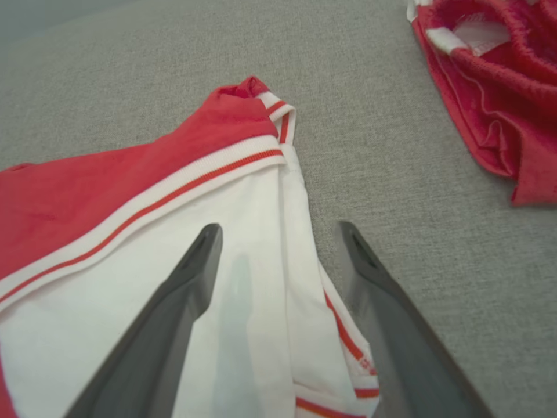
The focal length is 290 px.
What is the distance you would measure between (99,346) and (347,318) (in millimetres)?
104

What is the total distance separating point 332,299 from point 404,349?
2.19 inches

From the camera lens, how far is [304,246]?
127 millimetres

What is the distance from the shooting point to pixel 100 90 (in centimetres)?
21.2

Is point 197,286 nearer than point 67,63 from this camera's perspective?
Yes

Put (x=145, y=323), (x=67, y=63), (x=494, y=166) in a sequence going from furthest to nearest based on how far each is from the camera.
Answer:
(x=67, y=63)
(x=494, y=166)
(x=145, y=323)

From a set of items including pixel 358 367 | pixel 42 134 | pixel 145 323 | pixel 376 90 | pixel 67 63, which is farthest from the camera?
pixel 67 63

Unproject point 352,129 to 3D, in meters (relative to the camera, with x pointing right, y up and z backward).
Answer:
(0.041, 0.044, -0.160)

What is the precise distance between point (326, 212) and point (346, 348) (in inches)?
2.39

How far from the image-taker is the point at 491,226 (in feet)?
0.42

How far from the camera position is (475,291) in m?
0.12

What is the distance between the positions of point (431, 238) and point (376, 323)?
0.252 feet

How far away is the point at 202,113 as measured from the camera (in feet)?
0.47

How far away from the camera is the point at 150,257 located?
0.13 metres

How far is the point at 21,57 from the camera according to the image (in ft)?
0.90

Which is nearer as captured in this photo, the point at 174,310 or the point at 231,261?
the point at 174,310

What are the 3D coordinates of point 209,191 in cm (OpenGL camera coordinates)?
(-3.2, 0.8, -13.3)

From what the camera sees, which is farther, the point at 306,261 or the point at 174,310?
the point at 306,261

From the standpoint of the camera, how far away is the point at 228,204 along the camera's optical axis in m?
0.13

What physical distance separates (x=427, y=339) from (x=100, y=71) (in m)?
0.28

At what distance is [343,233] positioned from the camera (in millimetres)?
99

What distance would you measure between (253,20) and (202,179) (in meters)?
0.16

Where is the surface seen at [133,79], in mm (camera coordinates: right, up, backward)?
(-108, 97, -210)
